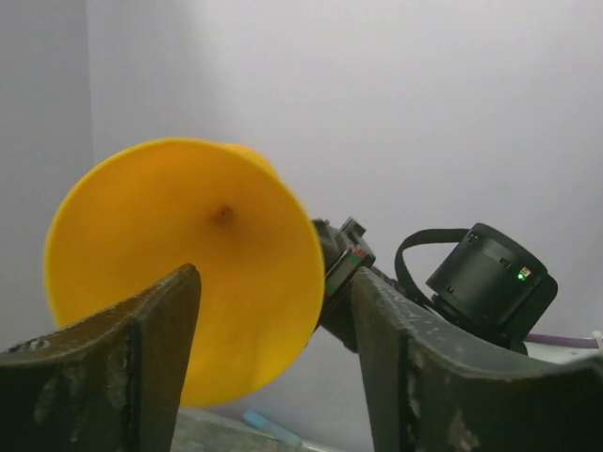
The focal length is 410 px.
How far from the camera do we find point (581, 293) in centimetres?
56.9

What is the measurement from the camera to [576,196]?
54.9cm

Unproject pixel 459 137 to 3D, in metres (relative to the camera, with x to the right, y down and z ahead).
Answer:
(0.221, -0.125, 0.576)

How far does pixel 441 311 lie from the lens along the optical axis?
27.7cm

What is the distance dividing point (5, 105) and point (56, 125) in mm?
90

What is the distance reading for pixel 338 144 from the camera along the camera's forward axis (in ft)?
2.06

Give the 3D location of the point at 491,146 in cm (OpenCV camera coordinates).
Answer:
(26.2, -11.0, 56.7)

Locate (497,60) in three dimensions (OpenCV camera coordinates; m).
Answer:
(0.261, -0.221, 0.546)

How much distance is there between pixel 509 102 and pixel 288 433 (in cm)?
63.7

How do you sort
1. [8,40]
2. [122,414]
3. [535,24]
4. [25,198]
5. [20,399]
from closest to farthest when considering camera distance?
[20,399] < [122,414] < [535,24] < [8,40] < [25,198]

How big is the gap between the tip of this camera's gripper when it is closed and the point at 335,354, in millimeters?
588

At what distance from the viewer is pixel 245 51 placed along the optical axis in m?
0.64

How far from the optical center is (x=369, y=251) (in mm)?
244

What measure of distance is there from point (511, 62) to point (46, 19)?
0.71 meters

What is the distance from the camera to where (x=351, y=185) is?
63.3 centimetres

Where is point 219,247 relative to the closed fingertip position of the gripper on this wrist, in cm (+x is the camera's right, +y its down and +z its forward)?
(-2.7, -0.9, 3.2)

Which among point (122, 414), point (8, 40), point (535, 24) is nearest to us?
point (122, 414)

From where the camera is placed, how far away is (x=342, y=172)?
24.94 inches

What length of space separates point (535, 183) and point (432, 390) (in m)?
0.59

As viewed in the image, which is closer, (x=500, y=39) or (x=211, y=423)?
(x=500, y=39)

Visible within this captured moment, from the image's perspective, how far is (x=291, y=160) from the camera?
65.3cm

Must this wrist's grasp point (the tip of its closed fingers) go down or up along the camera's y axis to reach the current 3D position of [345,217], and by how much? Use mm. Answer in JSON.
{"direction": "up", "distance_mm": 32}

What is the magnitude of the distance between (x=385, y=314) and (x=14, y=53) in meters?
0.73

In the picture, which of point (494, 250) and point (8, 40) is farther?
point (8, 40)

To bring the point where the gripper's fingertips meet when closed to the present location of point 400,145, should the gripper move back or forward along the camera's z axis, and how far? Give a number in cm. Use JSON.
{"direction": "forward", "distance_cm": 45.2}

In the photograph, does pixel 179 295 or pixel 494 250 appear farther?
pixel 494 250

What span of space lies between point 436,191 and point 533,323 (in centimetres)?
35.1
